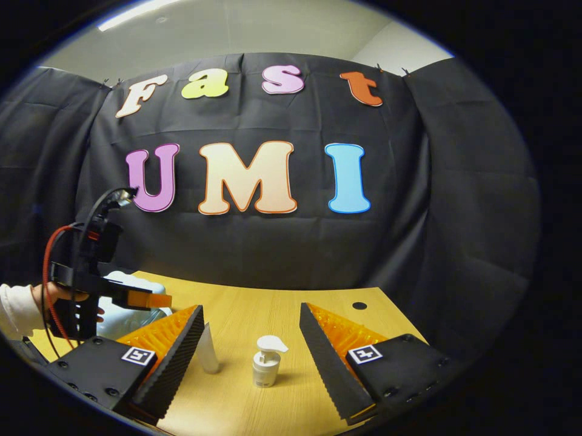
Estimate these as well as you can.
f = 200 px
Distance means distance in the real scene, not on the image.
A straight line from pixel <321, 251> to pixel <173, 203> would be 61.3cm long.
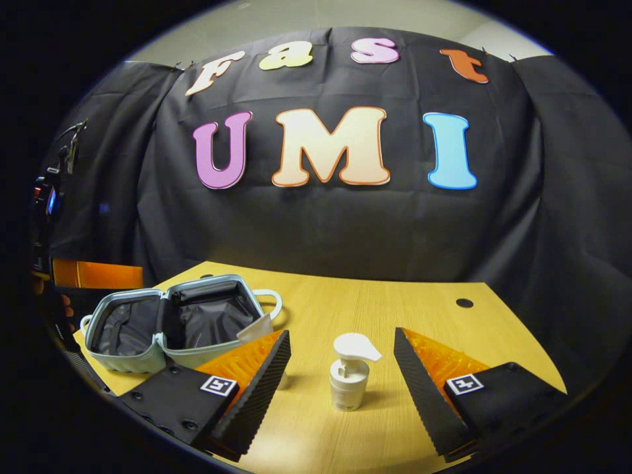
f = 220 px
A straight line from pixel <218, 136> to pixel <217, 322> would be 72.1cm long.
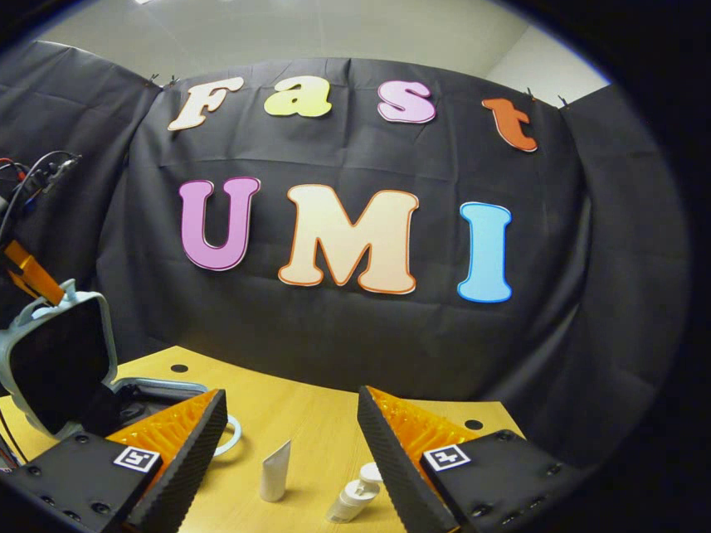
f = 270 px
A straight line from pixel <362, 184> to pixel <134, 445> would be 78.1cm long.
